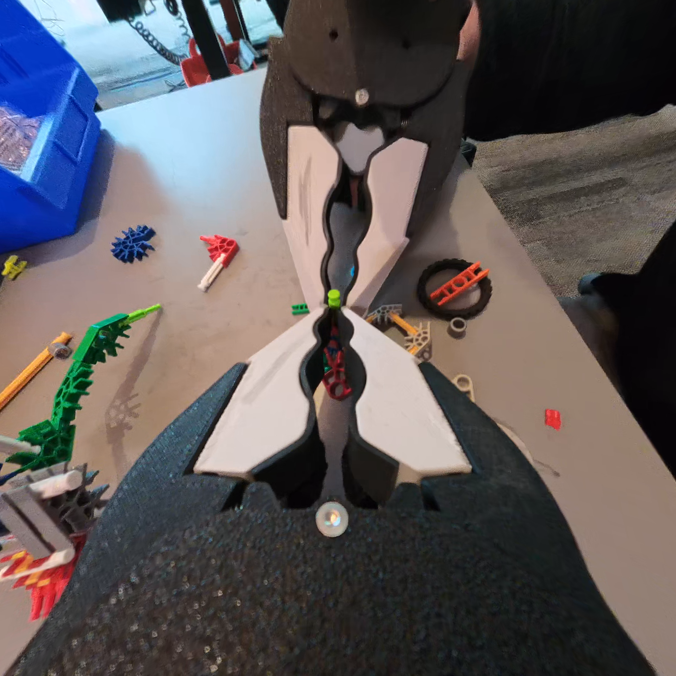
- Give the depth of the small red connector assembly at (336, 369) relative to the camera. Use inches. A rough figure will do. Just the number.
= 7
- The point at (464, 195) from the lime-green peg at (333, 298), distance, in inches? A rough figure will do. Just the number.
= 6
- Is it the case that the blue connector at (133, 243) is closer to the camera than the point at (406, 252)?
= no
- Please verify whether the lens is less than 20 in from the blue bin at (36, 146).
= yes
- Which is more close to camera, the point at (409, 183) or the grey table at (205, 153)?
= point at (409, 183)
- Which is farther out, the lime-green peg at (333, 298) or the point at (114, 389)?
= point at (114, 389)
